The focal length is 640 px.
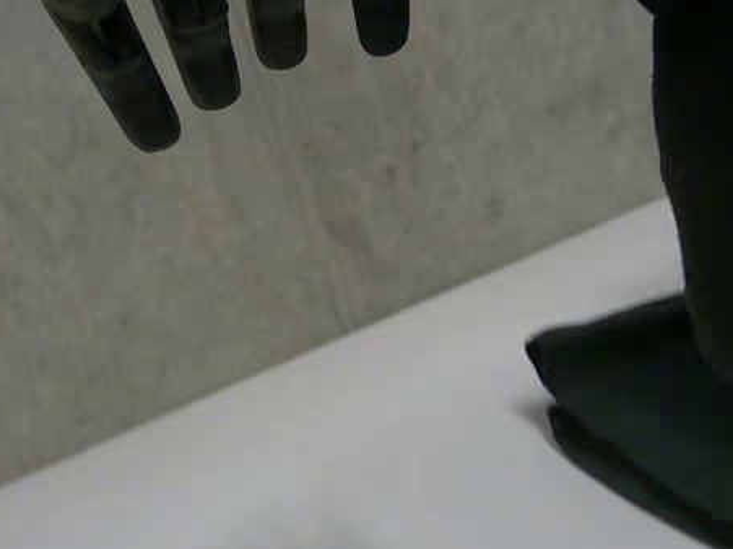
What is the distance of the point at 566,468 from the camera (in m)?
0.34

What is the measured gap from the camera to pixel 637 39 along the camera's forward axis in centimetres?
80.5

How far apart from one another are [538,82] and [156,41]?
428 mm

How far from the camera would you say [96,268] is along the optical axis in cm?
60.2

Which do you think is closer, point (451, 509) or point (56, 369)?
point (451, 509)

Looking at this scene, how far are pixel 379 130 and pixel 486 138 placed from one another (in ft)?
0.44

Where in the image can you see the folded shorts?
(660, 416)

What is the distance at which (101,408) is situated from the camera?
2.014 ft

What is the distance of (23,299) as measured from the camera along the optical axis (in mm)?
582

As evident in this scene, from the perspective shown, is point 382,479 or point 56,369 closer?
point 382,479

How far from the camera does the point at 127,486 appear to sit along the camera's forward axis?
0.49 m

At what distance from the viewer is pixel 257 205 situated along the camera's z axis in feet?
2.13

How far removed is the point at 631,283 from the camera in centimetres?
57.1

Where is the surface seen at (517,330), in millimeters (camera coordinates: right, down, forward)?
(132, 49, 551)

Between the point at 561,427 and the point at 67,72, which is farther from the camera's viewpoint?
the point at 67,72

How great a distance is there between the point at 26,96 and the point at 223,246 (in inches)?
8.30

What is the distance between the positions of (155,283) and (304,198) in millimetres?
170

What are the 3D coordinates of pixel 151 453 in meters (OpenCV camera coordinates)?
(-0.179, 0.151, 0.539)
